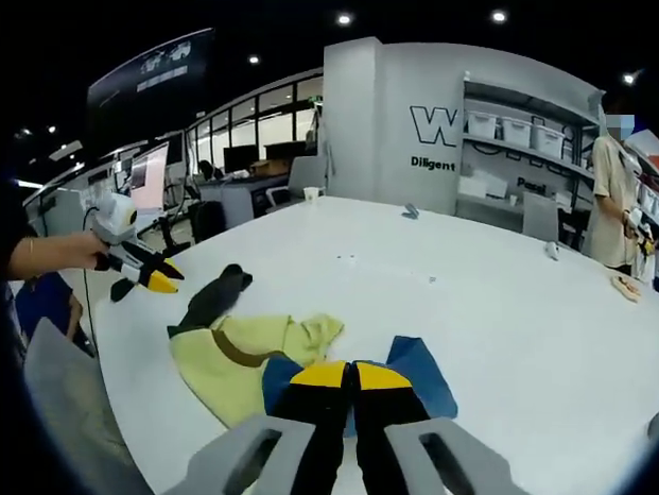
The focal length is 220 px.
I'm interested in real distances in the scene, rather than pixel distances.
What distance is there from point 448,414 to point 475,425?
1.43 inches

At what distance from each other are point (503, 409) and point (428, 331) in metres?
0.098

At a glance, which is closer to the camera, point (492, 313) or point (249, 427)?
point (249, 427)

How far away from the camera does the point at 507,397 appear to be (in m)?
0.100

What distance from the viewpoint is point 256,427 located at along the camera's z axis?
51 mm

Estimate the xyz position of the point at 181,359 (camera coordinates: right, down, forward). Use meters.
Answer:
(-0.134, 0.097, 0.150)

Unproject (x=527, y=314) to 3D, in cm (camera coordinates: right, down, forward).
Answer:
(20.7, 6.8, 15.8)

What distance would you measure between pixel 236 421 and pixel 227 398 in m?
0.020

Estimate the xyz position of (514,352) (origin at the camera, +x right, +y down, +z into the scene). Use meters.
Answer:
(0.161, 0.090, 0.131)

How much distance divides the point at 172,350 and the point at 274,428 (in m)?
0.178

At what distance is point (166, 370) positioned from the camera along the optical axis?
14.2 centimetres

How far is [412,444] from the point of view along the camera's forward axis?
41mm

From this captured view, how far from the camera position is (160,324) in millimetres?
187

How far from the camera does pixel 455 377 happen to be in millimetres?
128

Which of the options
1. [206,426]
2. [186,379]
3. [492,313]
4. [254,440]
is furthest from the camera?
[492,313]

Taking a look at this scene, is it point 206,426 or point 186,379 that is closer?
point 206,426

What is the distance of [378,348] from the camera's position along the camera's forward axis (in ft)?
0.531

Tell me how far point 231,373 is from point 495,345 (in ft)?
0.726

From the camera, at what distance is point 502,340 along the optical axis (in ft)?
0.471

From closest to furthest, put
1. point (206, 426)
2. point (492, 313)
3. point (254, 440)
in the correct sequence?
point (254, 440)
point (206, 426)
point (492, 313)

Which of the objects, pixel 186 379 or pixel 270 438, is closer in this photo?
pixel 270 438

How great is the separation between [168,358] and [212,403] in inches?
2.97

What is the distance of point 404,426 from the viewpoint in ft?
0.167
